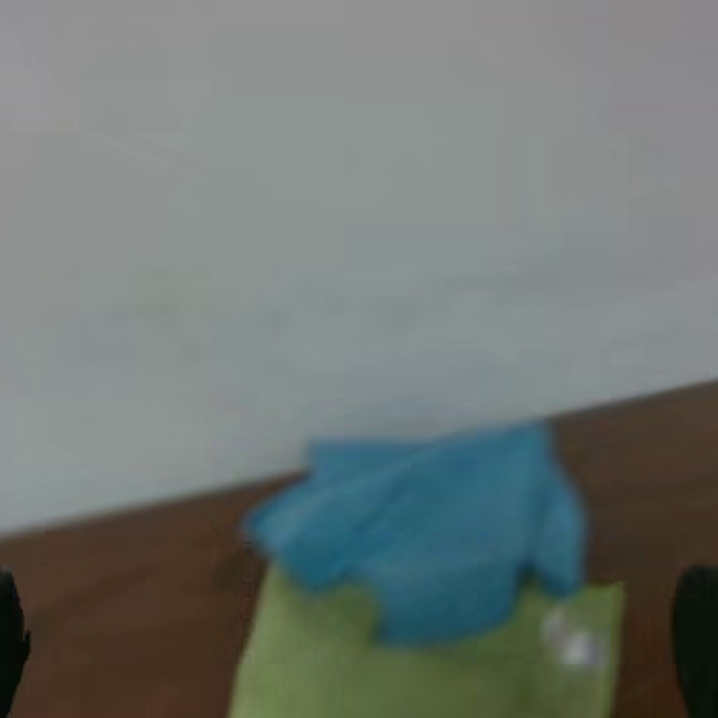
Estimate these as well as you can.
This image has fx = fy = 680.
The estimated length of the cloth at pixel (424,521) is 20.4 centimeters.
